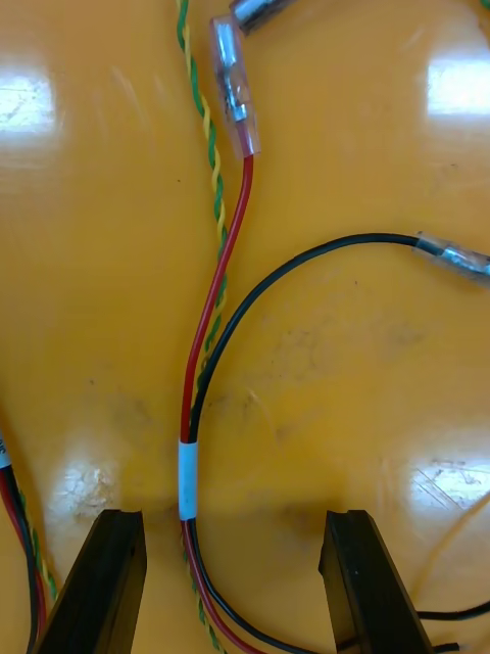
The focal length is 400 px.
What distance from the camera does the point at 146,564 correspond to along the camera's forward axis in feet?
0.351

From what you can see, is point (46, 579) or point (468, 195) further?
point (46, 579)

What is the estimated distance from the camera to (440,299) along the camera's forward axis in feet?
0.290

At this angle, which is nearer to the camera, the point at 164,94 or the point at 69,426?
the point at 164,94

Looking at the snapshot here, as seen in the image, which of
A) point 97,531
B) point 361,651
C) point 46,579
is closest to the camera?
point 361,651

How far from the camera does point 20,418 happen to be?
9.7 cm

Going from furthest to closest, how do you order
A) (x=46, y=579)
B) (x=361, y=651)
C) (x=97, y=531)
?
1. (x=46, y=579)
2. (x=97, y=531)
3. (x=361, y=651)

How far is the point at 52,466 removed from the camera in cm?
10.1

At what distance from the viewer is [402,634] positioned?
6.9 centimetres

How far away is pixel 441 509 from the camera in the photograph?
10.4 cm

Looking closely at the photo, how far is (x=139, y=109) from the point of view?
0.078 metres

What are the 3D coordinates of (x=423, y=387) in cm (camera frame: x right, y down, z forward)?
(4.4, 1.4, 9.4)

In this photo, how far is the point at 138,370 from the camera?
94 millimetres

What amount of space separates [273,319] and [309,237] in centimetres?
1.9

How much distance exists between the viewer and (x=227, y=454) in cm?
10.0

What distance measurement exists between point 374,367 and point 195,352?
41mm

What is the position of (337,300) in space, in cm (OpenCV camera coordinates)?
(2.2, -0.6, 8.9)

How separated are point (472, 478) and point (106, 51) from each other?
127mm

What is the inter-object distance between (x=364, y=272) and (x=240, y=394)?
39mm

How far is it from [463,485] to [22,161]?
128mm

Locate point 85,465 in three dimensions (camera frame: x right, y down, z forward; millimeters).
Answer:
(-38, 35, 101)

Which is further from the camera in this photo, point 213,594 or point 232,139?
point 213,594

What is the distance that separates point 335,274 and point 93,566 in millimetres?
79
